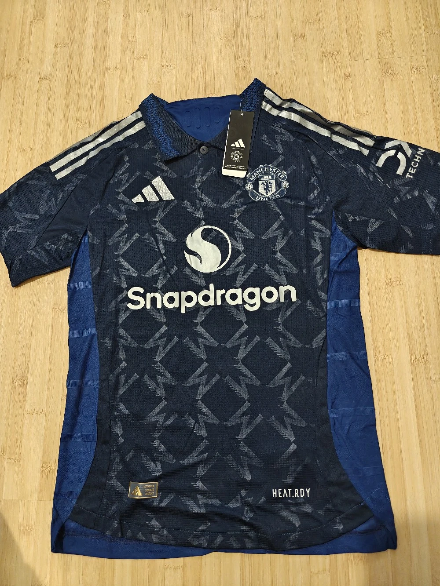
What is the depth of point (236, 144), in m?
0.654
